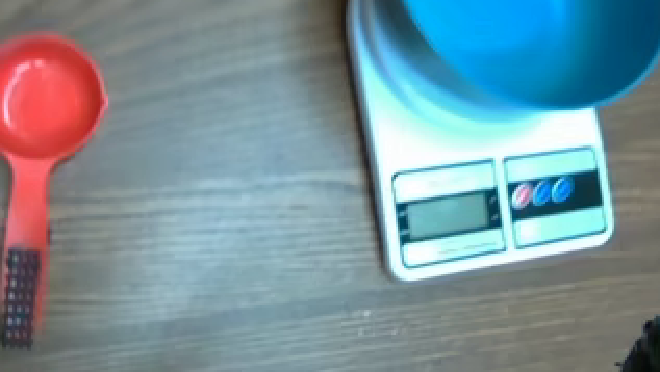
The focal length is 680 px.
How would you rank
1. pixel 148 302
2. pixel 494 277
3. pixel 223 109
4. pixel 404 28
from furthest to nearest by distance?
1. pixel 494 277
2. pixel 223 109
3. pixel 148 302
4. pixel 404 28

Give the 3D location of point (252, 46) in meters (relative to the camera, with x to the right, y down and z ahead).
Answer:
(-0.046, -0.083, 0.398)

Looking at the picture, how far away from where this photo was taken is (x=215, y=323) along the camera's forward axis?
0.372 m

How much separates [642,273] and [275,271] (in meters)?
0.244

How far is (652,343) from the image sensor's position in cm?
9.5

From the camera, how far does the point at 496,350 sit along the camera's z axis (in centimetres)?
41.6

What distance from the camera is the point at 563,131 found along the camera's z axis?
42.4cm

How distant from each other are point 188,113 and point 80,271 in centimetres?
10.3

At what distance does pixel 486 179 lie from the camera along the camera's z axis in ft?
1.333

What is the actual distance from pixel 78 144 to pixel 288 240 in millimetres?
126

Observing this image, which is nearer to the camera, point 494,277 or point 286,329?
point 286,329

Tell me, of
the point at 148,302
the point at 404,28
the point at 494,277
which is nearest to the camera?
the point at 404,28

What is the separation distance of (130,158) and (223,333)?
0.354ft

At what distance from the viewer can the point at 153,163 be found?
37.3 centimetres

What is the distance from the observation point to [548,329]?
1.403 ft

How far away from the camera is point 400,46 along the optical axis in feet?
1.190

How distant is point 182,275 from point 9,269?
0.284 ft

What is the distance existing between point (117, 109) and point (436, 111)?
17.9 centimetres

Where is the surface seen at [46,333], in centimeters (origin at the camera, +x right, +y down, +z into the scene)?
(-14.5, 7.5, 34.7)

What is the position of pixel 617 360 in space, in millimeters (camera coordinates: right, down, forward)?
(180, 109, 438)

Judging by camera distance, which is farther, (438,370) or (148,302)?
(438,370)

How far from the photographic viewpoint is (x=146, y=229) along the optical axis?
1.206ft

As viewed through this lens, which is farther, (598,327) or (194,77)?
(598,327)
